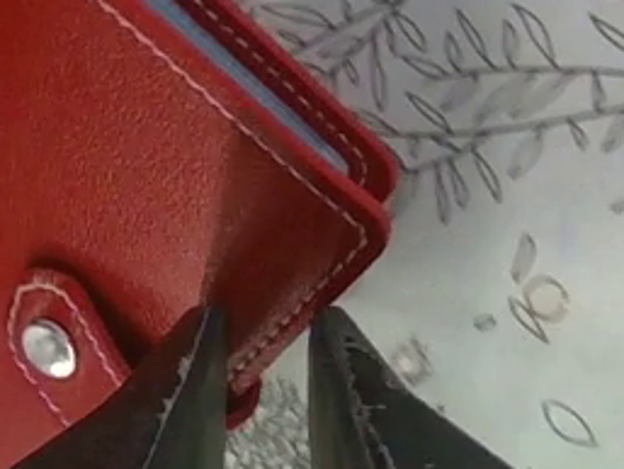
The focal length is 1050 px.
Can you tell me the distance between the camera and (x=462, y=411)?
0.527ft

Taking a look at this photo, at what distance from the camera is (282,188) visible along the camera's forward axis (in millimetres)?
138

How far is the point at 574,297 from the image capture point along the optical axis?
5.81 inches

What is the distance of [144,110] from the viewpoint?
14.1 cm

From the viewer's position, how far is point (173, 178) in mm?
143

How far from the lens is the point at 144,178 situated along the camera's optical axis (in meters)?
0.144

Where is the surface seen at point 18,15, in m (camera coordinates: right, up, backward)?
(-0.041, 0.030, -0.142)

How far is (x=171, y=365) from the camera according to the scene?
11.6 cm

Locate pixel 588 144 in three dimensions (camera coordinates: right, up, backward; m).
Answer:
(0.036, 0.012, -0.140)

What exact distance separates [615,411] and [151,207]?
0.072 meters

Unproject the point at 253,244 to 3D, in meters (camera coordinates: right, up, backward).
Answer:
(-0.008, -0.001, -0.142)

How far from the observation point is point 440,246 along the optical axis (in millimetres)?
153

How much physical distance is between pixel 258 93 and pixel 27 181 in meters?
0.037

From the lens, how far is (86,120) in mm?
144
